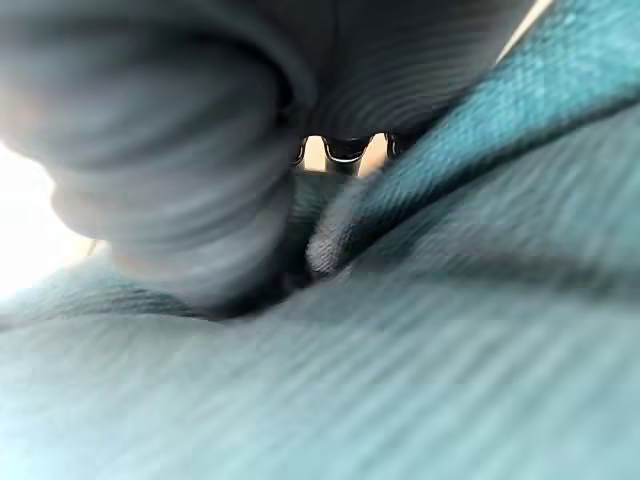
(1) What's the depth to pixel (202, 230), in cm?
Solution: 6.6 cm.
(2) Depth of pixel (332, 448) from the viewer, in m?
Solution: Roughly 0.061 m from the viewpoint.
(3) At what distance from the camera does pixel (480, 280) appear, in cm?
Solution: Maybe 4.5 cm.
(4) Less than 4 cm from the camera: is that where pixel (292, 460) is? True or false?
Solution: False.
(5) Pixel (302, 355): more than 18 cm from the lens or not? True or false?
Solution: False.
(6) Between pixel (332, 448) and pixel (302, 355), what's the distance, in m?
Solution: About 0.023 m apart.
